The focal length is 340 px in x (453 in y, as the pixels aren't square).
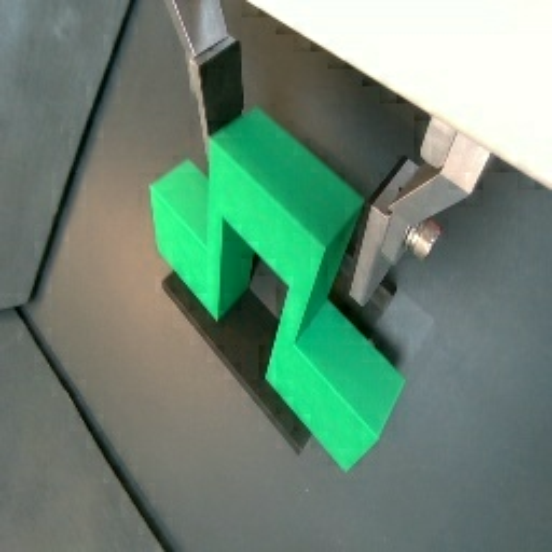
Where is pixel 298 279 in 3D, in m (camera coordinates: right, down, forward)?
(0.012, 0.001, 0.141)

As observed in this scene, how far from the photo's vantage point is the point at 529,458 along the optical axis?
17.7 centimetres

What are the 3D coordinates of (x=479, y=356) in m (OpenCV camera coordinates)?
(0.116, 0.034, 0.184)

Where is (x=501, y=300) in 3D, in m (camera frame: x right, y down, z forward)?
(0.125, 0.010, 0.180)

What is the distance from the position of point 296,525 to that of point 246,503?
3.8cm

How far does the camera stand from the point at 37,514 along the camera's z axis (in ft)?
0.88

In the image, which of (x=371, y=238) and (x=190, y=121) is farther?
(x=190, y=121)

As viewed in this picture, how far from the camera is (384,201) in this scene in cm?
10.3

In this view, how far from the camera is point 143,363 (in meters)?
0.28

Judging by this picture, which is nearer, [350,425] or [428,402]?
[350,425]

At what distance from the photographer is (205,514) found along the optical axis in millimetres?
260

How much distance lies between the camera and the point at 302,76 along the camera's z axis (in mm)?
220

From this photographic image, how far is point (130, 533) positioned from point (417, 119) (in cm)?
31.0

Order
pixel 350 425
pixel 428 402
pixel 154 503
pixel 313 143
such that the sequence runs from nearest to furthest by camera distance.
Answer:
pixel 350 425 < pixel 428 402 < pixel 313 143 < pixel 154 503

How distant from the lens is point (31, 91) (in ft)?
0.90

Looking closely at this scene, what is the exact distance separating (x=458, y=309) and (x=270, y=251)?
0.380ft

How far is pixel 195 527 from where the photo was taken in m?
0.27

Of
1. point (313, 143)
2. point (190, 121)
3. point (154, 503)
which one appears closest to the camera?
point (313, 143)

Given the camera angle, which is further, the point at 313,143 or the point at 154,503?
the point at 154,503

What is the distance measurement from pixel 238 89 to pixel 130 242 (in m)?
0.17

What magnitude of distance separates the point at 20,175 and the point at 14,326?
0.12 meters

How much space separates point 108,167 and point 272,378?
206 millimetres

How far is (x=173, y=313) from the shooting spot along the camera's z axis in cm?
26.7
